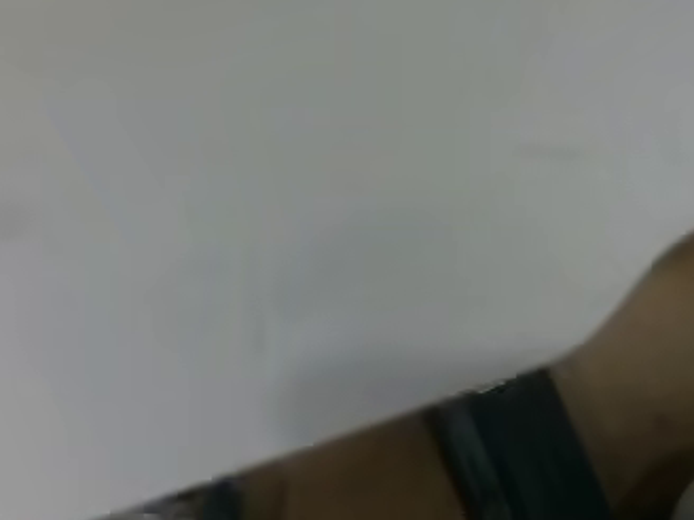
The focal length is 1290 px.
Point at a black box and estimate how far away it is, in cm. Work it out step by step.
Position in the image: (510, 487)
Opposite edges: (469, 517), (592, 466)
Span in pixels = √((592 − 469)² + (517 − 466)²) = 133 px
Physical span ≈ 11.9 cm
Depth = focal length × physical span / span in pixels = 1290 × 11.9 / 133 = 115.4 cm
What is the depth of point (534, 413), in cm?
115.7
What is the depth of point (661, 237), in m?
0.414
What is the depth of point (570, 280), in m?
0.412
